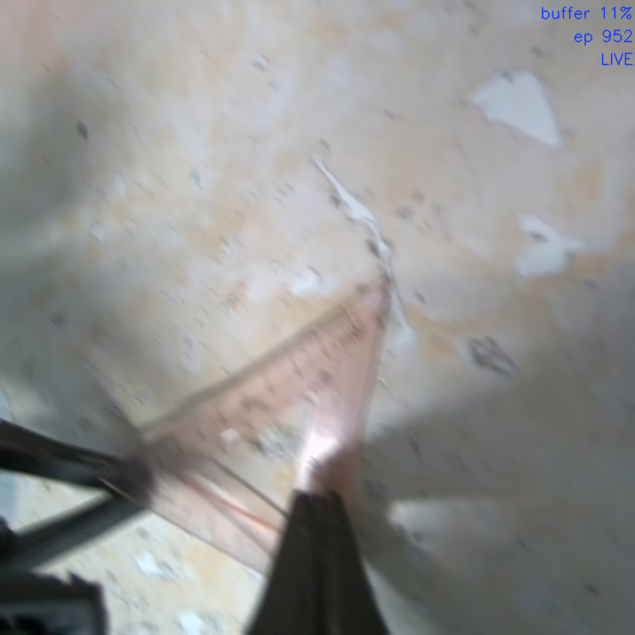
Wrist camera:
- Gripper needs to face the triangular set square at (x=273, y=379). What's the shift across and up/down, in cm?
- Left by 1.2cm / up by 2.4cm
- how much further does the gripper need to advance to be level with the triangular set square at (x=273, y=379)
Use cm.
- 2.2cm
